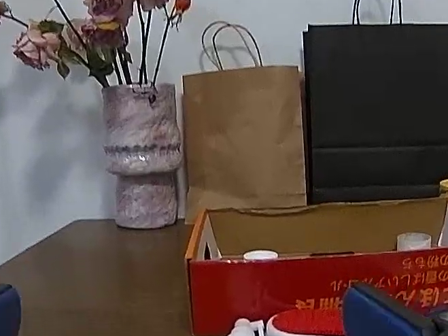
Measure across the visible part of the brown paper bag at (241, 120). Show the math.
Real span ≈ 20.7 cm
Edge pixels: (183, 122), (301, 119)
Span in pixels = √((301 − 183)² + (122 − 119)²) = 118 px
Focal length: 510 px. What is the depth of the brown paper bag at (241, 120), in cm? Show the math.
Distance from the camera = focal length × real span ÷ span in pixels = 510 × 20.7 ÷ 118 = 89.5 cm
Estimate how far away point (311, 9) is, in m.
0.872
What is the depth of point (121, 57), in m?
0.816
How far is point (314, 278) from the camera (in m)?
0.405
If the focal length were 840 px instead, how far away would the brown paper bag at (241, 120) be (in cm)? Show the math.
Distance from the camera = focal length × real span ÷ span in pixels = 840 × 20.7 ÷ 118 = 147.4 cm
